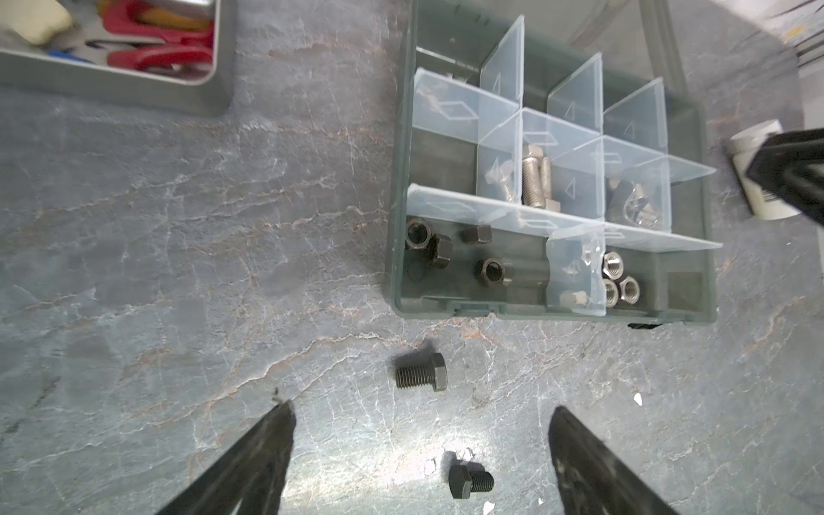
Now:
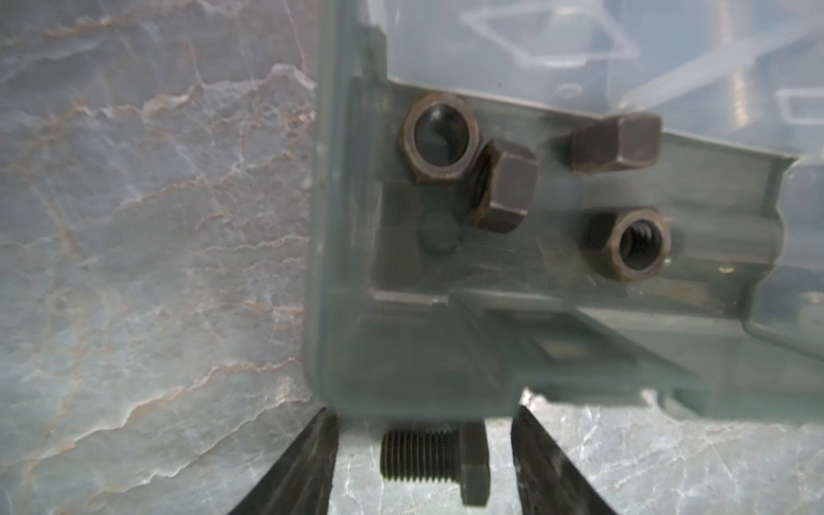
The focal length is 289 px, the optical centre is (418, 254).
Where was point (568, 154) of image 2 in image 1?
[464, 238]
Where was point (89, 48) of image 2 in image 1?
[274, 201]
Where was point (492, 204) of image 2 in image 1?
[438, 256]
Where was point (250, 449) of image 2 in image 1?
[328, 386]
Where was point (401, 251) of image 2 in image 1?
[401, 279]
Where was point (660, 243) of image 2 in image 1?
[501, 270]
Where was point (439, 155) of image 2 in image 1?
[415, 240]
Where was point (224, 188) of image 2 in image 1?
[324, 255]
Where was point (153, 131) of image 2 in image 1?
[296, 232]
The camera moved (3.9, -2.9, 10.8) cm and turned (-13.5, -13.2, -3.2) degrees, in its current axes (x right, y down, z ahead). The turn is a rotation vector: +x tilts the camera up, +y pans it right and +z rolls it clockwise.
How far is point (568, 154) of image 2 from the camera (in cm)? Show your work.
Same point in image 1: (464, 238)
Lens distortion: small
Without the rotation = (464, 238) rotated by (13.5, 13.2, 3.2) degrees = (543, 169)
Disparity in x = 543 - 568 = -25 px
Pixels from centre = 543 - 418 = 125 px
Depth = (focal length · move right - pixels from centre · move ahead) / disparity = (289 · 3.9 - 125 · 10.8) / (-25) = (1127.1 - 1350) / (-25) = -222.9 / (-25) = 8.9 cm
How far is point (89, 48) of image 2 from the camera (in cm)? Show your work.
Same point in image 1: (274, 201)
Lens distortion: small, but non-square pixels can throw off triangulation
Depth ≈ 7.3 cm
